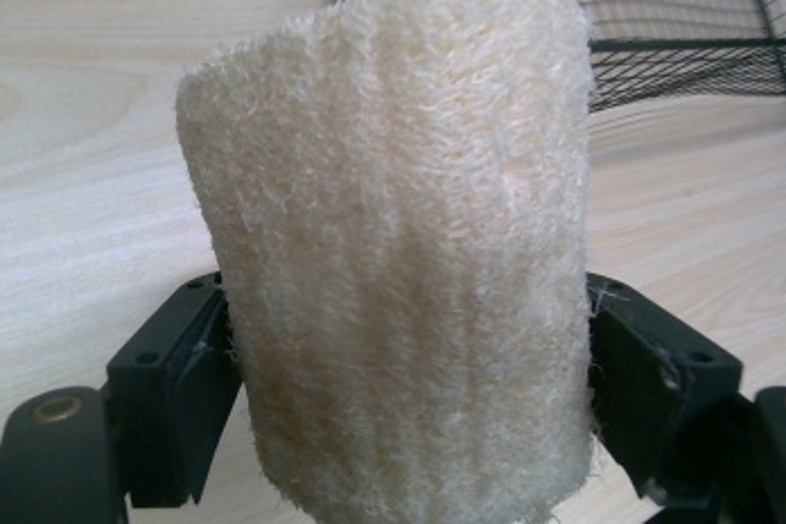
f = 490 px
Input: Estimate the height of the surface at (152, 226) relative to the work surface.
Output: roughly 0.0 centimetres
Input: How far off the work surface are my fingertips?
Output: roughly 8.7 centimetres
